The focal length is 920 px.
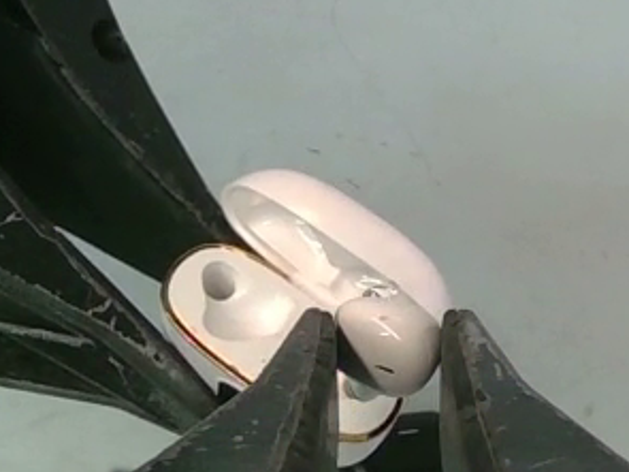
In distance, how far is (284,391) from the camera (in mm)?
108

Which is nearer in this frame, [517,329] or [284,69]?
[517,329]

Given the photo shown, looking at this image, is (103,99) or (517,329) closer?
(103,99)

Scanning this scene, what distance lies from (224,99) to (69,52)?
36.6 centimetres

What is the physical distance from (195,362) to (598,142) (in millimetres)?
461

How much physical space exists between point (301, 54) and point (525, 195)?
16.4 centimetres

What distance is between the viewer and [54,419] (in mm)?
425

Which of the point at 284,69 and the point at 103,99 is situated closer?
the point at 103,99

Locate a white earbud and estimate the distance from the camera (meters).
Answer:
(389, 334), 0.150 meters

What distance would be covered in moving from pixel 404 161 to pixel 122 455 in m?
0.236

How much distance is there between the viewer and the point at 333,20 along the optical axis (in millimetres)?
596

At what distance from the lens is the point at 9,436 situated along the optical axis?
41.8 centimetres

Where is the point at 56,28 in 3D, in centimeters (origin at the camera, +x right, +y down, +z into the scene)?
(-4.8, -3.9, 17.7)

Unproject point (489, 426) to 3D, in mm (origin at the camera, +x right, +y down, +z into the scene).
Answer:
(18, 20, 94)

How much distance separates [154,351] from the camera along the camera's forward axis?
18.4 cm

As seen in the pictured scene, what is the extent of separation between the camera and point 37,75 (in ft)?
0.603

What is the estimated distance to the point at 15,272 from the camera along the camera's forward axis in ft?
0.561

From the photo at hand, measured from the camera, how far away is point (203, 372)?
18.7 cm
